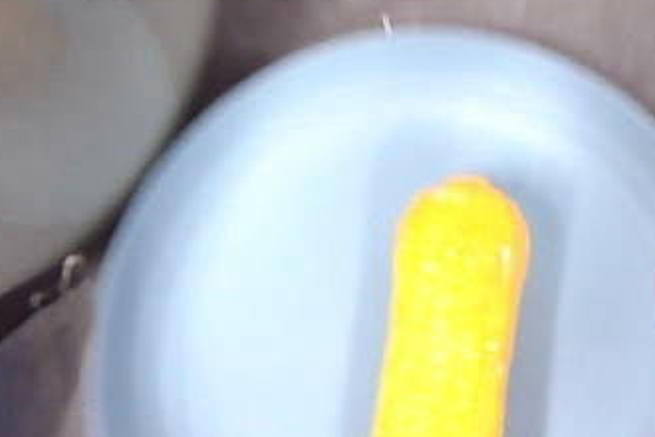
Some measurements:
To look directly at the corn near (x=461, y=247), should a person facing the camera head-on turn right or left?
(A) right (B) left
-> B
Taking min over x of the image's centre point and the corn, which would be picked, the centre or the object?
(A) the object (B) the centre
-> B
